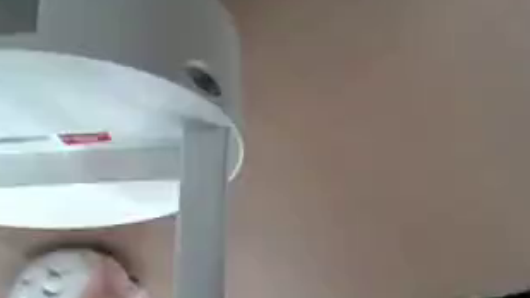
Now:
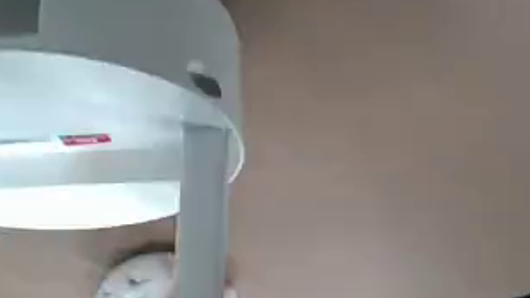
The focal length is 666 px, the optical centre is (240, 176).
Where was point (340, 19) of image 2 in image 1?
[271, 68]
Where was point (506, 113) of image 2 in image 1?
[398, 160]
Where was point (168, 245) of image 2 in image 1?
[90, 243]
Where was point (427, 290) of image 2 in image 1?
out of view
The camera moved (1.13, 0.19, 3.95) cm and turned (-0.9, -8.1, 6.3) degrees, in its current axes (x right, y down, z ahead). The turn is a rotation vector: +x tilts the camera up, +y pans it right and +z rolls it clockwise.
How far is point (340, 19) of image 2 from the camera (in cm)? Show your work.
Match in image 1: (271, 68)
Lens distortion: small
With the camera's turn undone = (271, 68) rotated by (0.9, 8.1, -6.3) degrees = (354, 47)
Disparity in y = 47 - 19 = 28 px
Pixels from centre = 47 - 176 = -129 px
Depth = (focal length × move down - pixels from centre × move ahead) / disparity = (666 × 0.19 - (-129) × 3.95) / 28 = (126.54 - (-509.55)) / 28 = 636.09 / 28 = 22.7 cm
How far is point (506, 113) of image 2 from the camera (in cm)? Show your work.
Match in image 1: (398, 160)
Lens distortion: small
With the camera's turn undone = (398, 160) rotated by (0.9, 8.1, -6.3) degrees = (498, 125)
Disparity in y = 125 - 113 = 12 px
Pixels from centre = 125 - 176 = -51 px
Depth = (focal length × move down - pixels from centre × move ahead) / disparity = (666 × 0.19 - (-51) × 3.95) / 12 = (126.54 - (-201.45)) / 12 = 327.99 / 12 = 27.3 cm
